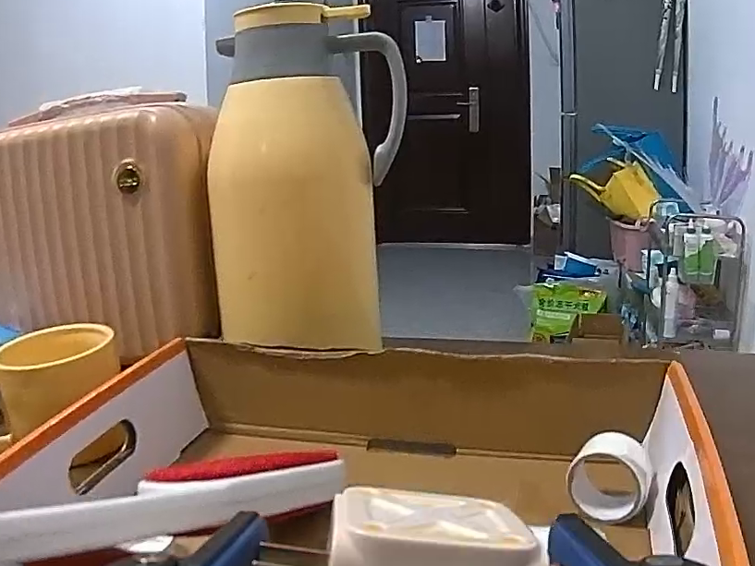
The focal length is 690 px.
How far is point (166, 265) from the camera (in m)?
0.55
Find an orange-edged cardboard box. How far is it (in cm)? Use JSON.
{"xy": [481, 425], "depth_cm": 43.3}
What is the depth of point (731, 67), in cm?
193.8
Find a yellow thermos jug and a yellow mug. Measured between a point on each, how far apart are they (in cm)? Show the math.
Yellow thermos jug: pixel (292, 174), depth ≈ 51.2 cm
Yellow mug: pixel (45, 370), depth ≈ 40.9 cm
Offset across the image ≈ 21.2 cm
Depth offset = 51.2 - 40.9 = 10.3 cm
Straight-line distance = √(offset across the image² + depth offset²) = √(21.2² + 10.3²) = 23.6 cm
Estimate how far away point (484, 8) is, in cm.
424.2
